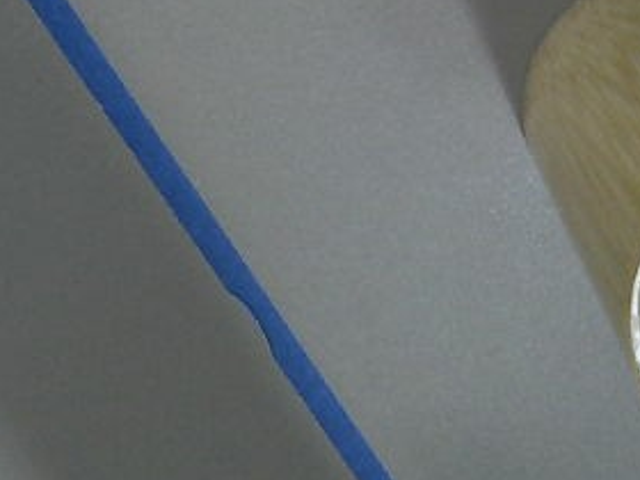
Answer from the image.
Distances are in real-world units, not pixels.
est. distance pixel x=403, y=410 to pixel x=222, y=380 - 59 mm
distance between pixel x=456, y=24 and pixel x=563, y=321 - 103 mm
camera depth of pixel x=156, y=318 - 342 mm
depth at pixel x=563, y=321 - 337 mm
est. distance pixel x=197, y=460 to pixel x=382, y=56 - 151 mm
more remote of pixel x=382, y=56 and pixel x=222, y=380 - Pixel x=222, y=380
